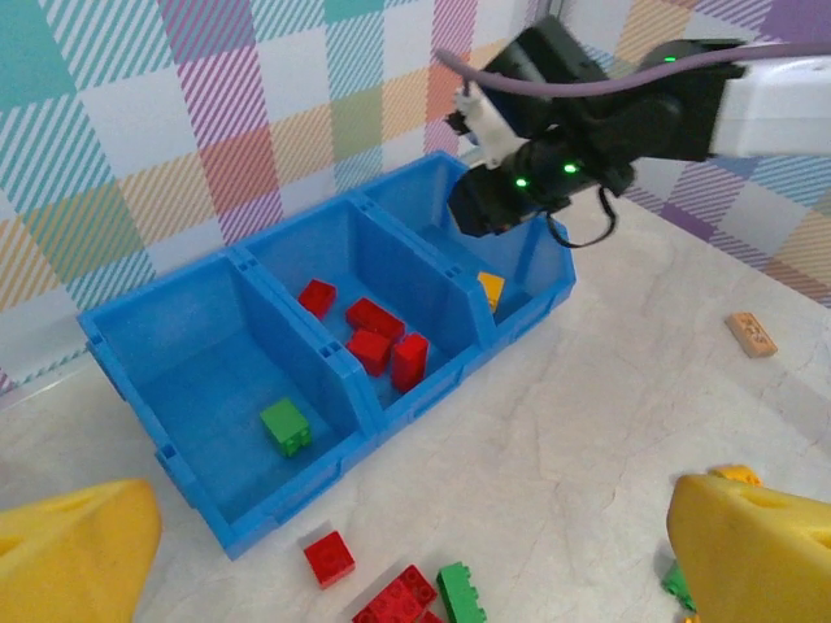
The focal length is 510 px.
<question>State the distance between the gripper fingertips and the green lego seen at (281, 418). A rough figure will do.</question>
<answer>41 cm.</answer>
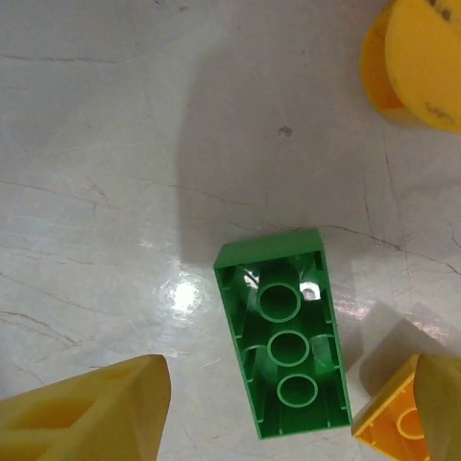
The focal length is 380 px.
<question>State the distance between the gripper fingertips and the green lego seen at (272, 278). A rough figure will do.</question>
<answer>3 cm.</answer>
